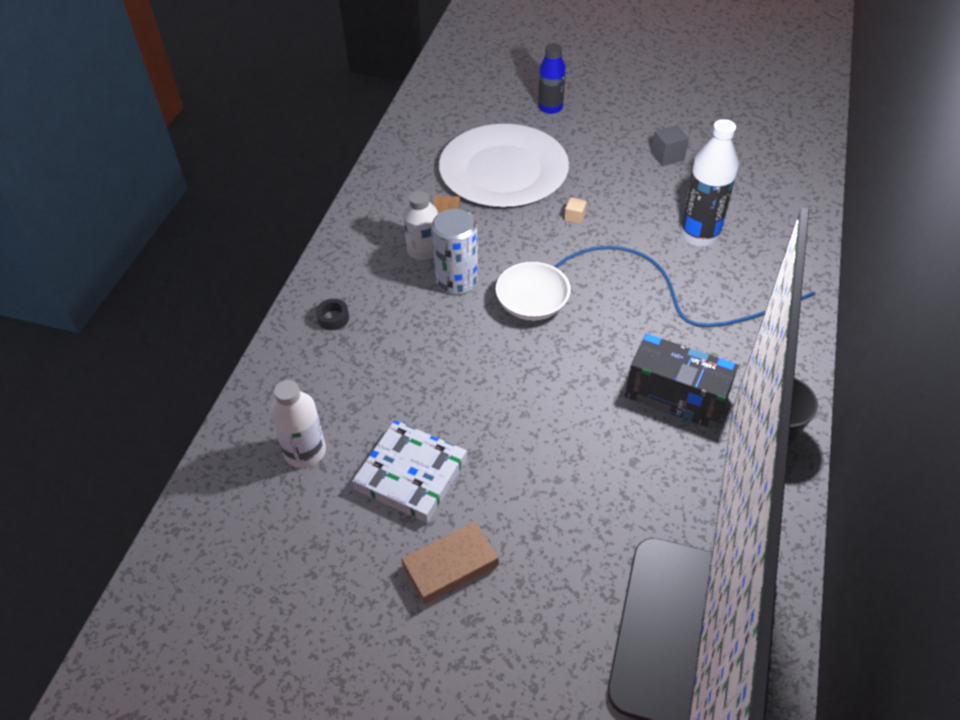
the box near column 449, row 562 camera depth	1.08 m
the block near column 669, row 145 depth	1.54 m
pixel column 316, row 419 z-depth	1.15 m
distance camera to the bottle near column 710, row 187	1.35 m
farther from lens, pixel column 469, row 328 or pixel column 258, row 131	Pixel column 258, row 131
